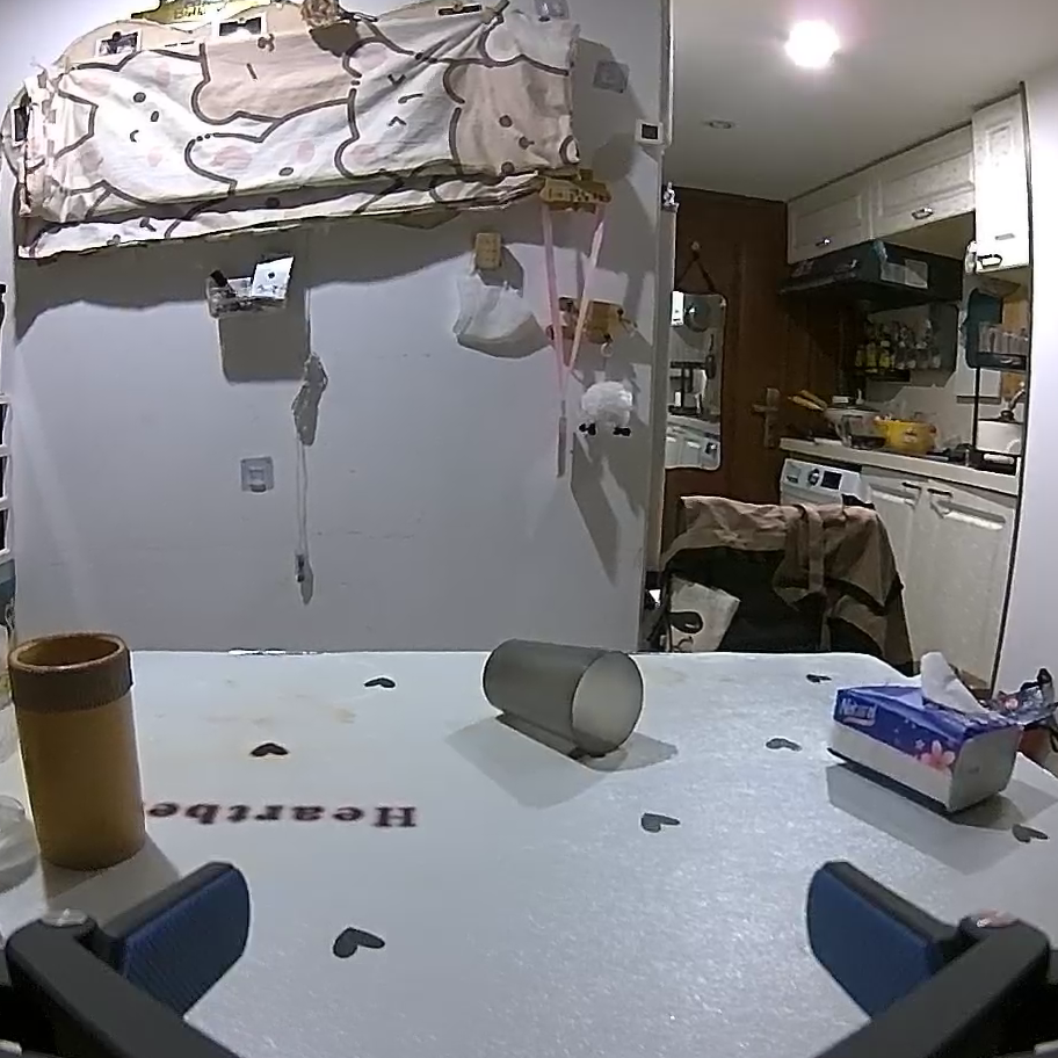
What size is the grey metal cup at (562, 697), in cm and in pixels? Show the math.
Actual span ≈ 12.5 cm
Endpoints: (484, 689), (642, 706)
Apparent span = √((642 − 484)² + (706 − 689)²) = 159 px
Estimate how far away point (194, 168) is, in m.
1.15
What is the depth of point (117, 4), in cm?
106.0
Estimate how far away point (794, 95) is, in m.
2.02
